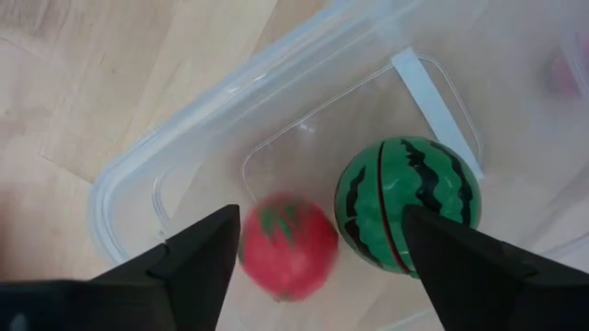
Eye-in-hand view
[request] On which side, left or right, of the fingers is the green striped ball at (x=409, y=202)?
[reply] Right.
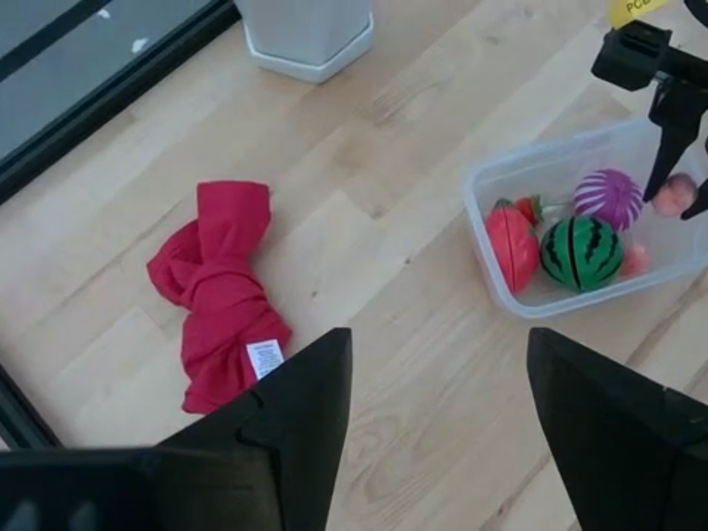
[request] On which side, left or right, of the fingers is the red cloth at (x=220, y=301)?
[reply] Left.
